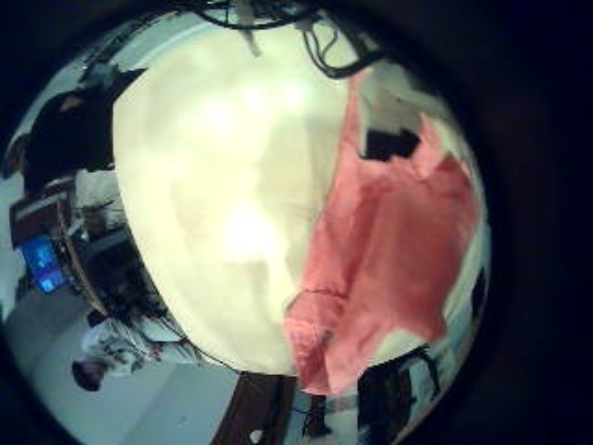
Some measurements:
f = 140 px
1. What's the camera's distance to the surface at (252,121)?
11.1 centimeters
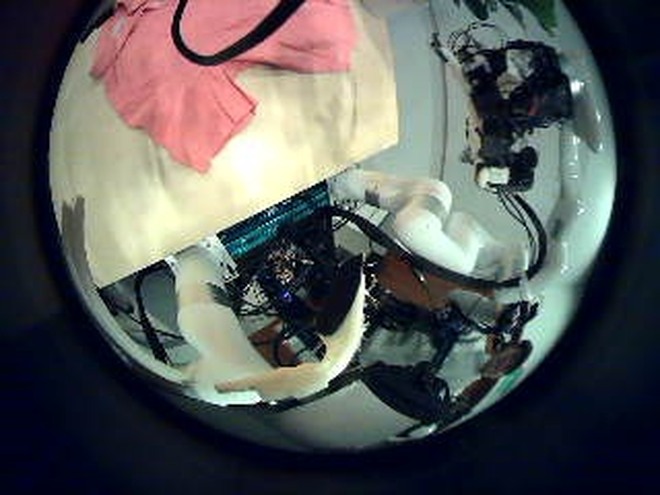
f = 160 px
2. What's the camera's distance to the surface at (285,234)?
39.0 centimeters
